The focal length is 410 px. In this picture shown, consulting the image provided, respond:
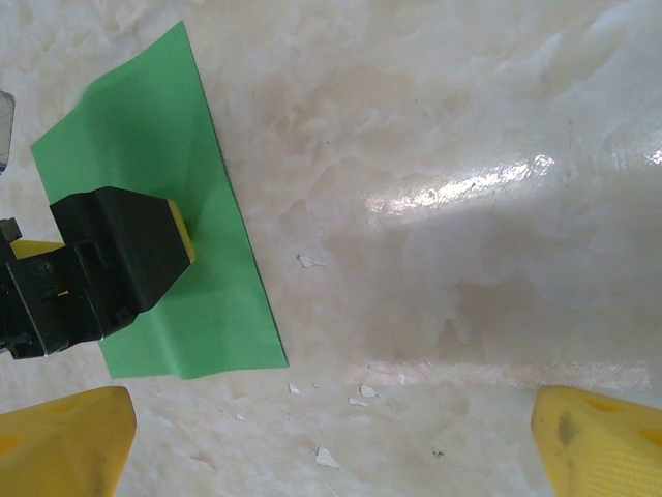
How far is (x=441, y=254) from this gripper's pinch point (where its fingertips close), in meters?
0.10

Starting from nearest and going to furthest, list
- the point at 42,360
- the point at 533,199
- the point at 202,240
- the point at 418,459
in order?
the point at 533,199, the point at 418,459, the point at 202,240, the point at 42,360

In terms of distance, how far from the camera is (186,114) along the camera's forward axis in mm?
227

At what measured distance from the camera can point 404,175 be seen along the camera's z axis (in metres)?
0.17

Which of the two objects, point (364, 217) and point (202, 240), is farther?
point (202, 240)

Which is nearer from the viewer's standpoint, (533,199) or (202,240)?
(533,199)

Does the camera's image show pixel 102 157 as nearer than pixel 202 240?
No

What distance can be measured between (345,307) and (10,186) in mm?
331

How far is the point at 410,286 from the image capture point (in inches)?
7.17

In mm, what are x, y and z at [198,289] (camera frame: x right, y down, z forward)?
(-83, 23, 254)

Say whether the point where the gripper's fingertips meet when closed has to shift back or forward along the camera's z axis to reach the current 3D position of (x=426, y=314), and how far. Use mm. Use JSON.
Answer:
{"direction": "forward", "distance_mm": 88}

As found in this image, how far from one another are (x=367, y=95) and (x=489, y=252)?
3.25 inches

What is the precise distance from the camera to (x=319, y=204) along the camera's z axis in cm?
19.7

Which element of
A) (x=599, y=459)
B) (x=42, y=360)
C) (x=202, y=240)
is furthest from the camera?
(x=42, y=360)

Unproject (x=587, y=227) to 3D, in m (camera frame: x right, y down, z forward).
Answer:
(0.091, -0.009, 0.143)

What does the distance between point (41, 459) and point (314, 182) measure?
0.15 metres

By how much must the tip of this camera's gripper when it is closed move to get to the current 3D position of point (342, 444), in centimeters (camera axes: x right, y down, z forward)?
(0.6, 7.0, 13.0)

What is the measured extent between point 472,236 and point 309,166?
0.08 m

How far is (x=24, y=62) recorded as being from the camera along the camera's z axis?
0.972ft

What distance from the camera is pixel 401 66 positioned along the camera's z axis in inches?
6.41

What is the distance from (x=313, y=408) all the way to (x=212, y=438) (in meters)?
0.10

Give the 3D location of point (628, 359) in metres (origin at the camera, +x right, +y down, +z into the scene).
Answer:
(0.108, 0.039, 0.146)

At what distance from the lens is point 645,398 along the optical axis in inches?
5.73

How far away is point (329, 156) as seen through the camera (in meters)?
0.19

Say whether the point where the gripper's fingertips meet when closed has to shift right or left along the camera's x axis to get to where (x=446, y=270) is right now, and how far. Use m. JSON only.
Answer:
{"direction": "right", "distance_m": 0.048}

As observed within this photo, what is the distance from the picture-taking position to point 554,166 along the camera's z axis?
144mm
